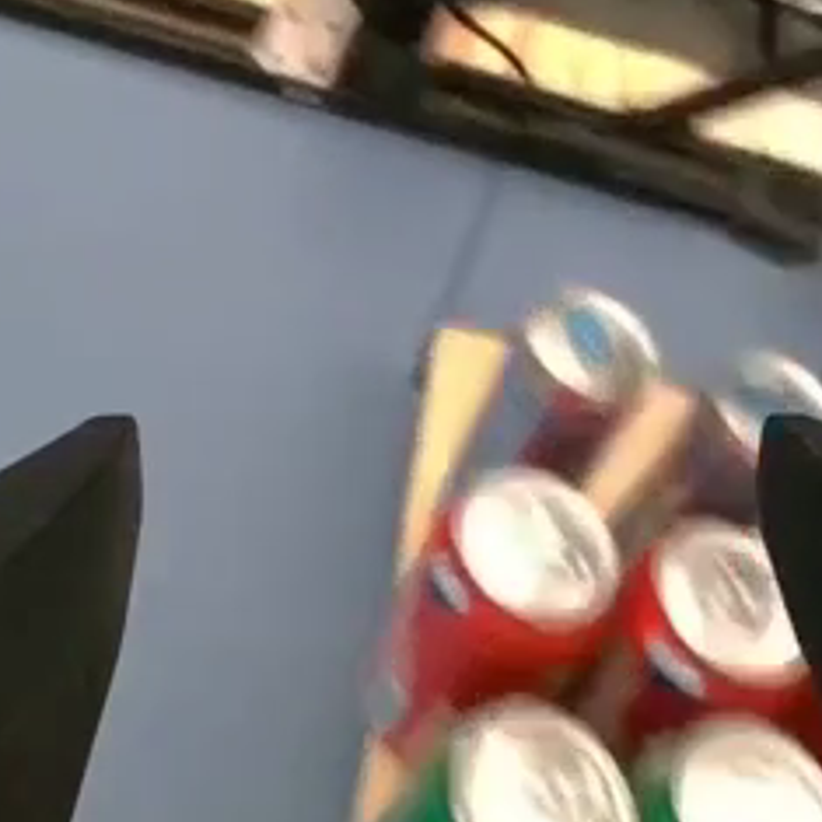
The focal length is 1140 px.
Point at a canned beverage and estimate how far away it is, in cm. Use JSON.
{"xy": [519, 820], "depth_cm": 31.0}
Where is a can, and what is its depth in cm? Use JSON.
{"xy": [743, 816], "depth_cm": 32.8}
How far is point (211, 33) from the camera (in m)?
0.796
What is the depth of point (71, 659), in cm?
8.7
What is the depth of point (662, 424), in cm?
44.9
